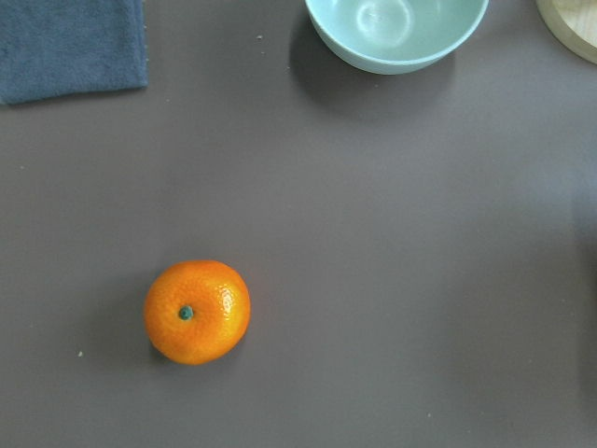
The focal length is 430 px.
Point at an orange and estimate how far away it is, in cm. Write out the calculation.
Location: (198, 303)
Edge pixels: (144, 312), (249, 312)
Size in the image = 249 - 144 = 105 px
True size: about 7.0 cm
Depth = focal length * true size / size in the image = 430 * 7.0 / 105 = 28.7 cm
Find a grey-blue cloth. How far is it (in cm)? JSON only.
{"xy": [62, 47], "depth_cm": 34.9}
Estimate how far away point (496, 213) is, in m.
0.34
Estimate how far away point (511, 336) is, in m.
0.33
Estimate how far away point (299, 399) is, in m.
0.33
